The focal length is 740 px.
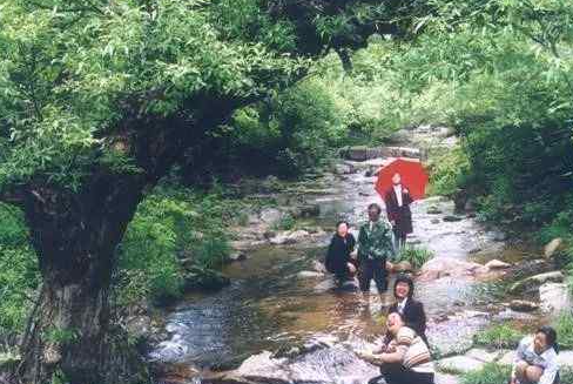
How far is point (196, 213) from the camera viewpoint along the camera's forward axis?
649 inches

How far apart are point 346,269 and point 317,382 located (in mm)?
4343

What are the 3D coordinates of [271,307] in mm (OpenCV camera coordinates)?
(-282, 2218, 14132)

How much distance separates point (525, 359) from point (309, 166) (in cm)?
2203

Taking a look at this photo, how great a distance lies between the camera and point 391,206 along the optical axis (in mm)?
14866

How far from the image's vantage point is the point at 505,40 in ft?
20.9

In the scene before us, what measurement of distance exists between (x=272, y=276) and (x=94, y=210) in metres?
8.46

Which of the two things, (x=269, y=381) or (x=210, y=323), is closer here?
(x=269, y=381)

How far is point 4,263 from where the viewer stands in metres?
9.39

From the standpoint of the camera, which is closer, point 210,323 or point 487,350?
point 487,350

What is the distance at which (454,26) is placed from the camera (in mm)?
6734

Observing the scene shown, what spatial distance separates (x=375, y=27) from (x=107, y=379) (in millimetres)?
5237

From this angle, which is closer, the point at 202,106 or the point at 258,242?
the point at 202,106

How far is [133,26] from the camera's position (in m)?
6.74

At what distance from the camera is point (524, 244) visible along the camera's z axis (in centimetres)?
1681

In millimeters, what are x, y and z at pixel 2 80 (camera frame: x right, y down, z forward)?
(-2604, -1022, 7002)

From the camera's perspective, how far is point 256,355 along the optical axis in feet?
37.2

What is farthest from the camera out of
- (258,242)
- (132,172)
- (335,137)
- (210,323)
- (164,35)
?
(335,137)

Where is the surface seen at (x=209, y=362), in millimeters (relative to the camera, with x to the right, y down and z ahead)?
(-1217, 2698, 11638)

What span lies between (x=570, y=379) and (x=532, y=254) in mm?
7502

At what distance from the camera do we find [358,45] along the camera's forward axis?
8.75 metres

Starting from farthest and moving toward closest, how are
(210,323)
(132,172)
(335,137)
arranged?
1. (335,137)
2. (210,323)
3. (132,172)

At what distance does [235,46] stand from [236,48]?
3cm
